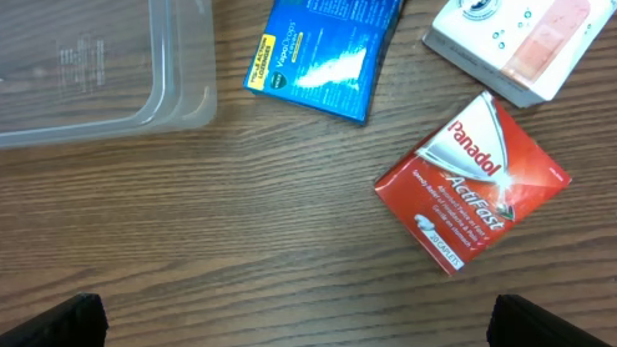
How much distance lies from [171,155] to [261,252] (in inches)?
3.90

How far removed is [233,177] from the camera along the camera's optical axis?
0.293m

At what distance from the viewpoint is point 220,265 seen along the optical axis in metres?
0.295

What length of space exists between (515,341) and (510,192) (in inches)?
6.58

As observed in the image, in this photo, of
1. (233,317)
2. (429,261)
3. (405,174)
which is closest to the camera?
(405,174)

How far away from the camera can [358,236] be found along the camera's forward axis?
0.280 m

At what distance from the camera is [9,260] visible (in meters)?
0.323

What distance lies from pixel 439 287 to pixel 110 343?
25.2 centimetres

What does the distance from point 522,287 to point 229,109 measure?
23.0 centimetres

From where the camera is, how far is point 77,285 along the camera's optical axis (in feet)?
1.030

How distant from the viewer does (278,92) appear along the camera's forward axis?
256 millimetres

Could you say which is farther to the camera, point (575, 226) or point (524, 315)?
point (575, 226)

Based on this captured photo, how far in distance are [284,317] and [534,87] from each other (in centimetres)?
21.5

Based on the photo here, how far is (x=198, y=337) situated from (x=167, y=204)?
4.02 inches

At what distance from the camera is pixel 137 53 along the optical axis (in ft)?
0.991

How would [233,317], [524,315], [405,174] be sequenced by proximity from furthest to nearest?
[233,317] → [405,174] → [524,315]

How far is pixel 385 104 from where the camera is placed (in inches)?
10.82

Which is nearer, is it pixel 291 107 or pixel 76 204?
pixel 291 107

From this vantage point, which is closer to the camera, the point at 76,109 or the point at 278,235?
the point at 278,235

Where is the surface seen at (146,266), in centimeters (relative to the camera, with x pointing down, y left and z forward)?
(7.1, 12.4, 30.4)

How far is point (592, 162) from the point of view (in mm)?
256

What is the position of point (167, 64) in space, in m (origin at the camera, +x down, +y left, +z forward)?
(-0.054, 0.070, 0.197)

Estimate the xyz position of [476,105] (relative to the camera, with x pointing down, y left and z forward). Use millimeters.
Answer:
(-39, -97, 237)
